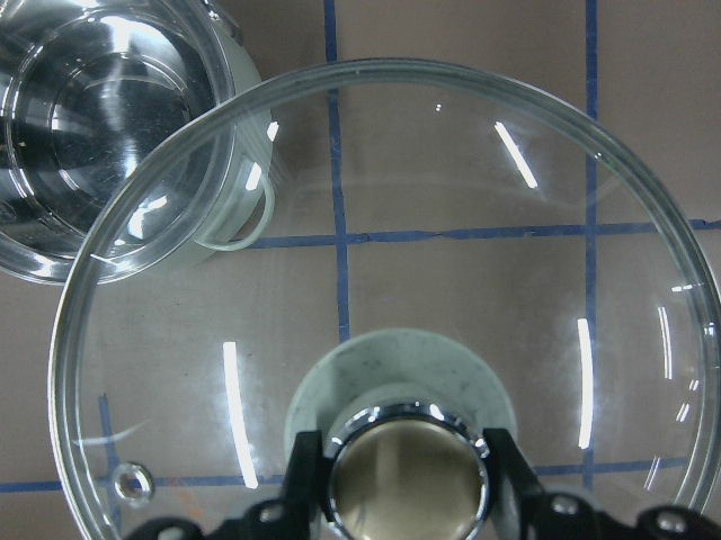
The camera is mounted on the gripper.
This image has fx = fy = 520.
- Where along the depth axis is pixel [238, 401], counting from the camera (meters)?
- It's about 0.514 m away.
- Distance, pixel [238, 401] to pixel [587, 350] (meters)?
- approx 0.344 m
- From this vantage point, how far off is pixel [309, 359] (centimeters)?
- 50.9 cm or so.
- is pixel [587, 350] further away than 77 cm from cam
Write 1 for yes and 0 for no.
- 0
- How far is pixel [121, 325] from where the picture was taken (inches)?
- Roughly 20.0 in.
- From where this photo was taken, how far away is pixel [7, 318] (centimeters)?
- I'd estimate 50.9 cm.
